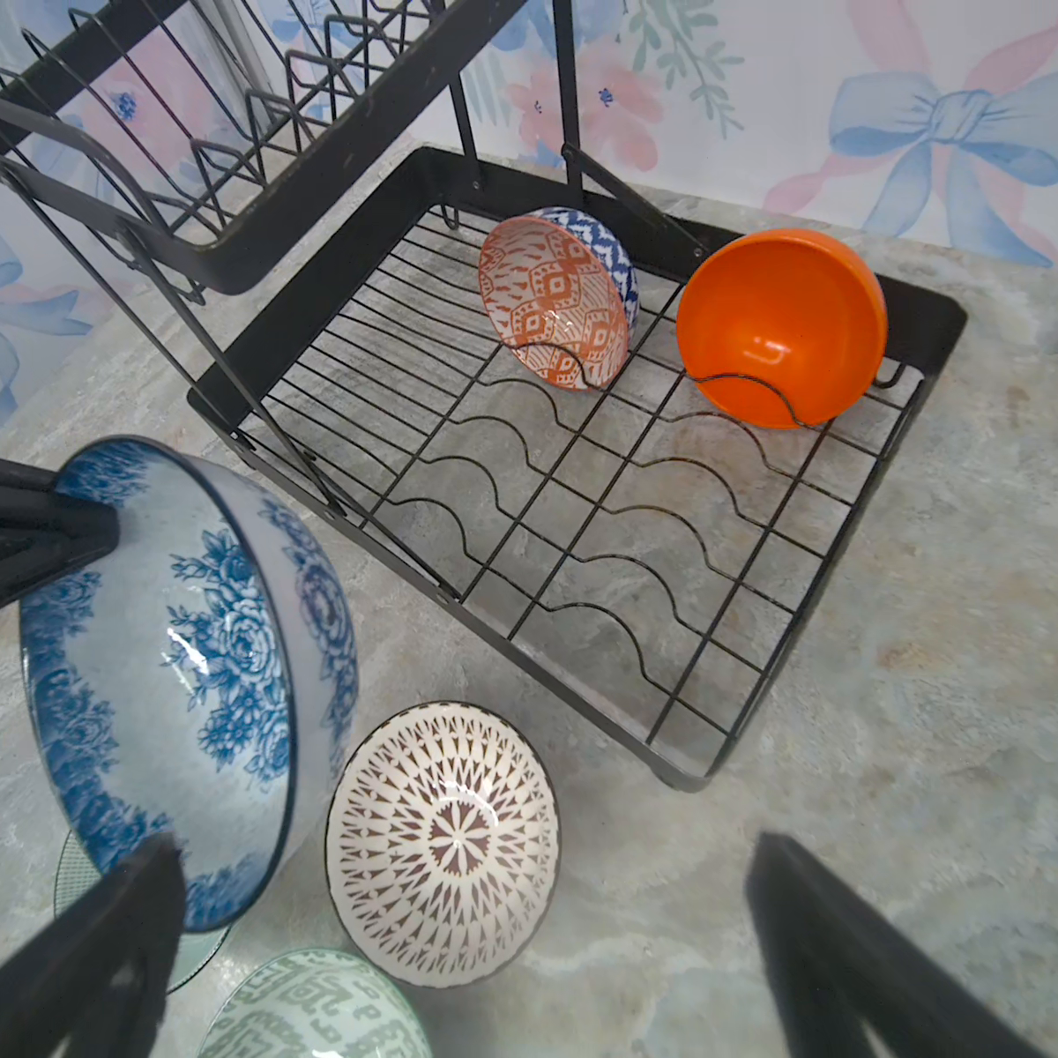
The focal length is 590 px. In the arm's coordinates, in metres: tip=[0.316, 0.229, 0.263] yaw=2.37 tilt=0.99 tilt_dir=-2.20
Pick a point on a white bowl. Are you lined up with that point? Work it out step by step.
White bowl: pixel (192, 677)
Where the gripper would land, going straight down: (557, 875)
Offset right in the image ≈ -0.109 m
Offset up in the image ≈ 0.056 m
Image right, in the arm's axes = (cos(yaw), sin(yaw)) = (cos(2.37), sin(2.37)) = (-0.717, 0.697)
Image up, in the arm's axes = (-sin(yaw), cos(yaw)) = (-0.697, -0.717)
Move = offset right * image right + offset up * image up = -0.109 * (-0.717, 0.697) + 0.056 * (-0.697, -0.717) = (0.039, -0.116) m
New position = tip + move = (0.316, 0.229) + (0.039, -0.116) = (0.355, 0.113) m
Length of the move = sqrt(0.039^2 + (-0.116)^2) = 0.122 m
Lined up (within 0.02 m)? 0.122 >= 0.02, so no
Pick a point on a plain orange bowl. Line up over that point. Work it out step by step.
Plain orange bowl: pixel (780, 310)
Where the gripper would land, going straight down: (557, 875)
Offset right in the image ≈ 0.154 m
Offset up in the image ≈ 0.271 m
Image right, in the arm's axes = (cos(yaw), sin(yaw)) = (cos(2.37), sin(2.37)) = (-0.717, 0.697)
Image up, in the arm's axes = (-sin(yaw), cos(yaw)) = (-0.697, -0.717)
Move = offset right * image right + offset up * image up = 0.154 * (-0.717, 0.697) + 0.271 * (-0.697, -0.717) = (-0.299, -0.087) m
New position = tip + move = (0.316, 0.229) + (-0.299, -0.087) = (0.017, 0.142) m
Length of the move = sqrt((-0.299)^2 + (-0.087)^2) = 0.311 m
Lined up before moving (within 0.02 m)? 0.311 >= 0.02, so no
